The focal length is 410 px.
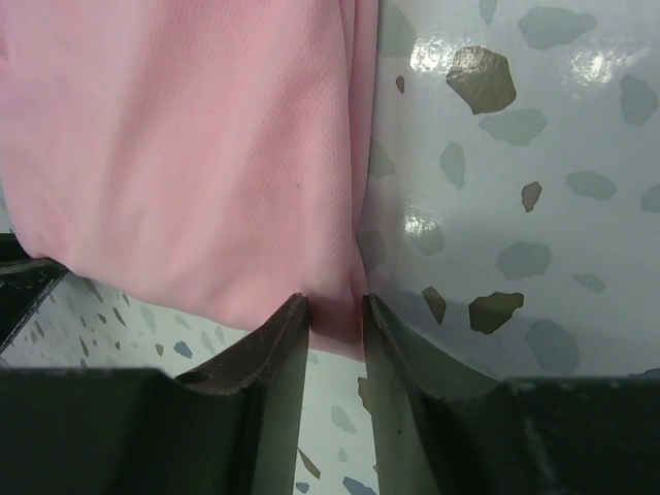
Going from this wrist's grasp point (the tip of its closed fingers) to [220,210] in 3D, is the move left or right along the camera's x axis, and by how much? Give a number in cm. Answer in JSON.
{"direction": "left", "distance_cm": 4.3}

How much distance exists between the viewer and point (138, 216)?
0.614 feet

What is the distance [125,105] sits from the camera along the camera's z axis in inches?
6.54

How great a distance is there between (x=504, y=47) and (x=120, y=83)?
0.478 ft

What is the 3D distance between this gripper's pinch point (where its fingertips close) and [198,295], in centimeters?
6.7

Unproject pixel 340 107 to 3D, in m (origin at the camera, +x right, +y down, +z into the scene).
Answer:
(0.001, -0.044, 0.123)

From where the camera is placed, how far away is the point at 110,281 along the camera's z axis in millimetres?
222

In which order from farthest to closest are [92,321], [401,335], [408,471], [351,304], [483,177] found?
[92,321], [351,304], [483,177], [401,335], [408,471]

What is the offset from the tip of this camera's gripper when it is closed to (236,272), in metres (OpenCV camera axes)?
(-0.039, -0.010, 0.013)

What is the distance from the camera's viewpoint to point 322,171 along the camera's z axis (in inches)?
5.02

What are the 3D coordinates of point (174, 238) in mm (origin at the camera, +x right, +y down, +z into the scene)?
(-72, -7, 178)

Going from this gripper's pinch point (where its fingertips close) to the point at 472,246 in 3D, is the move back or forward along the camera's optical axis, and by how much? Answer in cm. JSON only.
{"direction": "back", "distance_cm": 2.0}

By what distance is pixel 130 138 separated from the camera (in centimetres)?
17.3

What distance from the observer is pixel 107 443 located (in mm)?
30

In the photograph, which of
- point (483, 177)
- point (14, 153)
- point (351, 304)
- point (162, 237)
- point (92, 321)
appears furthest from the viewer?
point (92, 321)

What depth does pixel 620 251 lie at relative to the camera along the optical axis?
10.6 centimetres

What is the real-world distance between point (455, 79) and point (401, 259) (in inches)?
2.40

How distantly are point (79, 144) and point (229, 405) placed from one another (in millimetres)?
207

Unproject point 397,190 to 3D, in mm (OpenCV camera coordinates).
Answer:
(20, -22, 139)

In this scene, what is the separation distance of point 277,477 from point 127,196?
0.507ft

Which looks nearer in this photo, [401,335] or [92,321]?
[401,335]

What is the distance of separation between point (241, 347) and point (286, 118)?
0.239 ft

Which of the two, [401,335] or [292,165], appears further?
[292,165]

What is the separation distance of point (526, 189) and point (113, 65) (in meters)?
0.166

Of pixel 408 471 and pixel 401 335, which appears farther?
pixel 401 335

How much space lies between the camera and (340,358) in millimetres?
177

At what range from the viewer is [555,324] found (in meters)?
0.121
